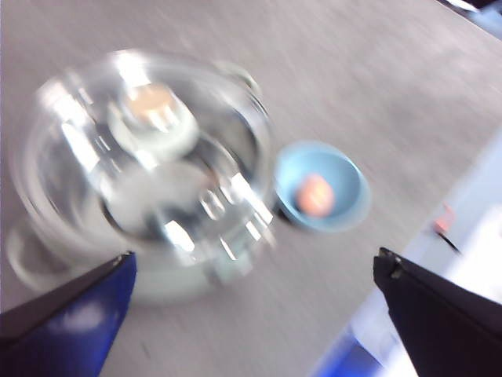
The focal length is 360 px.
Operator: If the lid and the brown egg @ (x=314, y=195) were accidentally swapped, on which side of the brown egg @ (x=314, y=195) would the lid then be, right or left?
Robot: Right
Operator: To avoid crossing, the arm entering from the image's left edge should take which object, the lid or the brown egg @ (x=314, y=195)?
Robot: The lid
